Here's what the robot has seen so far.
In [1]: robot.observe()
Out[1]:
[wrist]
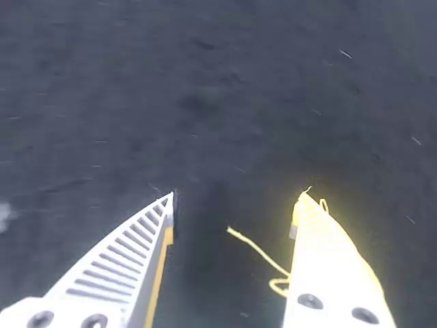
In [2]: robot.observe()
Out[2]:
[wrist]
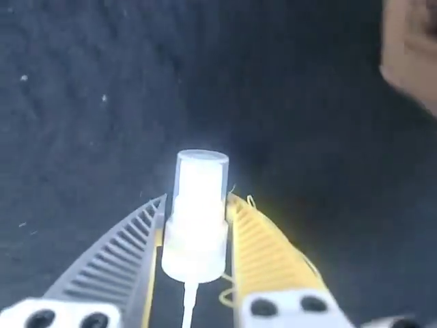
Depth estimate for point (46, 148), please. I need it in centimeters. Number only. 14.7
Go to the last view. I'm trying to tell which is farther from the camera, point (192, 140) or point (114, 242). point (192, 140)
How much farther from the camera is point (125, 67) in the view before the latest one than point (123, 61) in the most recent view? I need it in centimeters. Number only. 5.8
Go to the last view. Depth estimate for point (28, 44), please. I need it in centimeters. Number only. 12.2
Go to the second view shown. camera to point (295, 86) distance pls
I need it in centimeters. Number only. 12.7
